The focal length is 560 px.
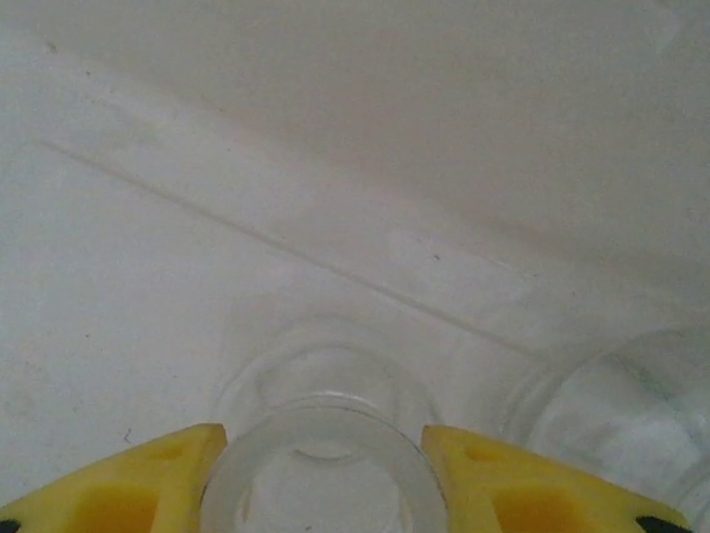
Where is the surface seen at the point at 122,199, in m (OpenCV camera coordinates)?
(-0.064, -0.018, 0.150)

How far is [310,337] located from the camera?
0.502ft

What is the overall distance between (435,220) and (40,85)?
4.53 inches

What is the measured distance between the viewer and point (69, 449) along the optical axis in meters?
0.15

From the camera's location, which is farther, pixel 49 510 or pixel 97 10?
pixel 97 10

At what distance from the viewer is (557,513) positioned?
0.224ft

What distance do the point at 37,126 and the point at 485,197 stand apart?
0.12m

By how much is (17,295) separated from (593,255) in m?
0.16

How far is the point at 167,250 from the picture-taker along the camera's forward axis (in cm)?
15.1

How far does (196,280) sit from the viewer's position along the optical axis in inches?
5.95

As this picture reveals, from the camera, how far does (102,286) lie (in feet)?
0.49

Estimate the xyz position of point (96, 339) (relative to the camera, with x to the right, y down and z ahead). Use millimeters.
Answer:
(-71, 20, 150)

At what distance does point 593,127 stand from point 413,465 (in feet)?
0.39

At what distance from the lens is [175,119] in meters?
0.15

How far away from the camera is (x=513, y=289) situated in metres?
0.15
